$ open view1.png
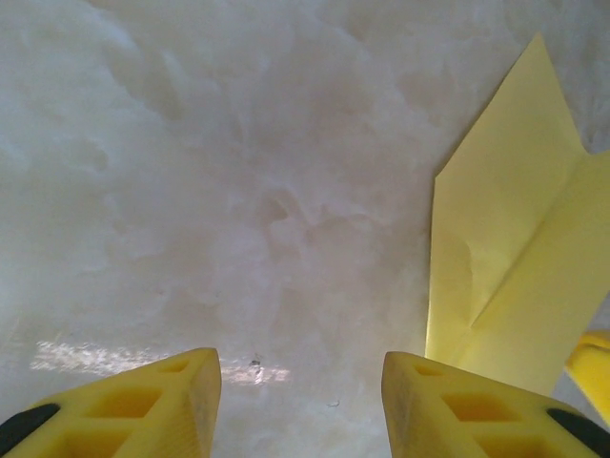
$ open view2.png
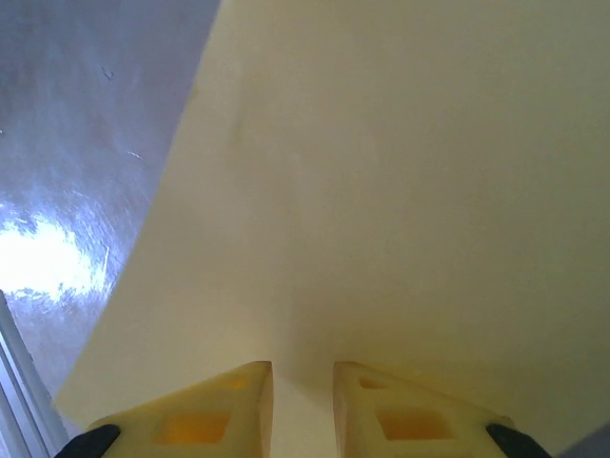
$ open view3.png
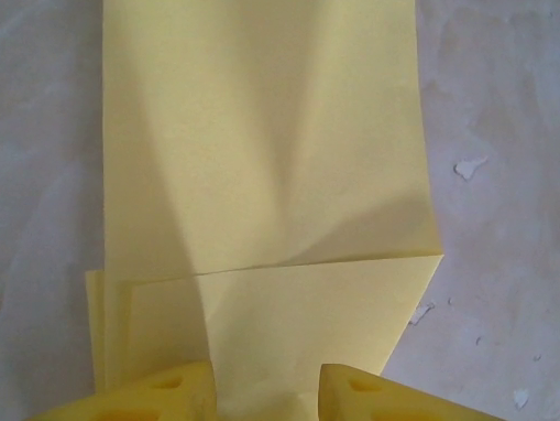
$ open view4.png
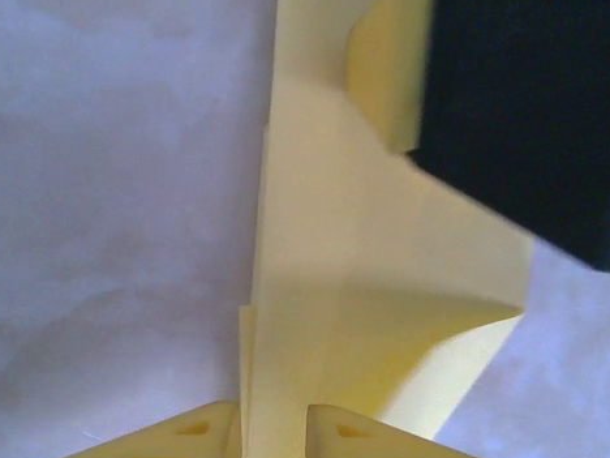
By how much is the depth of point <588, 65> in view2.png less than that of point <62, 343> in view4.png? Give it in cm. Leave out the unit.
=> 3.5
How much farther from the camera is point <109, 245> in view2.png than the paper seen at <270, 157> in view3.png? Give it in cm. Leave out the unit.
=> 6.0
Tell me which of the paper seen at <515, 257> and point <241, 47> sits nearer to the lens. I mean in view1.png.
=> point <241, 47>
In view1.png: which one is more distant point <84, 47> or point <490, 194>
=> point <490, 194>
